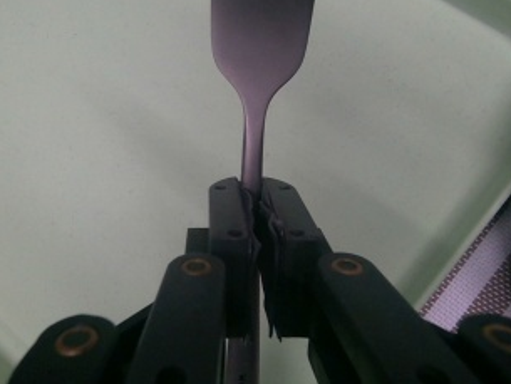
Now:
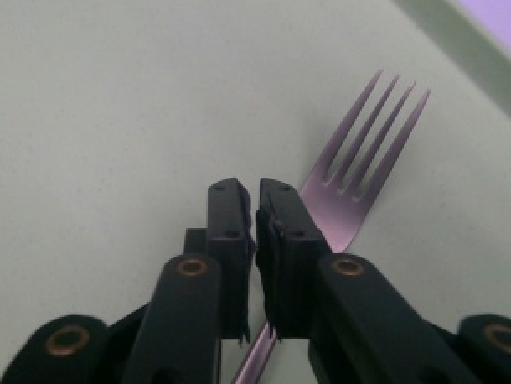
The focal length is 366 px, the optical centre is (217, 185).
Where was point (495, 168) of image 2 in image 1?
[425, 37]
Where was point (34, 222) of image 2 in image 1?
[97, 200]
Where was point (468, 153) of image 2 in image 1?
[401, 32]
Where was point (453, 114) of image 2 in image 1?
[382, 4]
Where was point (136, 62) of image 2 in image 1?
[122, 54]
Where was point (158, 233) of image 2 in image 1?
[188, 176]
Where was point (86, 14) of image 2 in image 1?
[67, 28]
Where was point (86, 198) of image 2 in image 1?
[127, 170]
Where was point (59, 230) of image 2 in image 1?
[117, 200]
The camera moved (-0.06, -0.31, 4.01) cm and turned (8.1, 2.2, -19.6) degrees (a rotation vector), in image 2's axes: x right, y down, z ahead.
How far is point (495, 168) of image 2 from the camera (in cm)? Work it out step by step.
Match in image 1: (425, 37)
Lens distortion: small
Corrected for the turn = (425, 37) rotated by (-8.1, -2.2, 19.6) degrees = (428, 166)
Parallax in x = 428 - 495 = -67 px
Pixels from centre = 428 - 217 = 211 px
Depth = (focal length × move right - pixels from centre × move ahead) / parallax = (366 × (-0.06) - 211 × 4.01) / (-67) = (-21.96 - 846.11) / (-67) = -868.07 / (-67) = 13.0 cm
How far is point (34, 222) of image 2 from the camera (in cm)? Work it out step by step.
Match in image 1: (97, 200)
Lens distortion: small
Corrected for the turn = (97, 200) rotated by (-8.1, -2.2, 19.6) degrees = (74, 207)
Parallax in x = 74 - 34 = 40 px
Pixels from centre = 74 - 217 = -143 px
Depth = (focal length × move right - pixels from centre × move ahead) / parallax = (366 × (-0.06) - (-143) × 4.01) / 40 = (-21.96 - (-573.43)) / 40 = 551.47 / 40 = 13.8 cm
